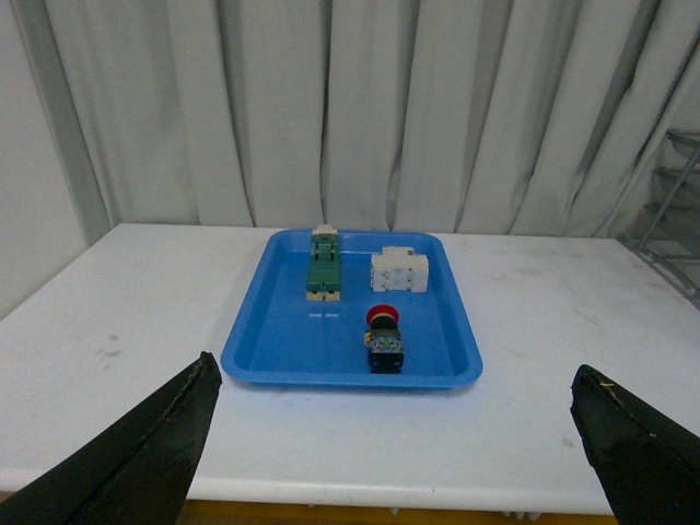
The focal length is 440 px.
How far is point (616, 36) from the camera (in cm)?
55.7
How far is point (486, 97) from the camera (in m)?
0.629
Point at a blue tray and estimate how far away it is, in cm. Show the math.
Pixel: (288, 339)
Edge pixels: (242, 306), (465, 312)
Size in the image = √((465 − 242)² + (312 − 306)²) = 223 px
Actual size ≈ 25.9 cm
Distance = focal length × actual size / size in the image = 440 × 25.9 / 223 = 51.1 cm
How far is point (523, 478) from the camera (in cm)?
36.2
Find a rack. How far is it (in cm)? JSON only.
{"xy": [672, 256], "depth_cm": 66.5}
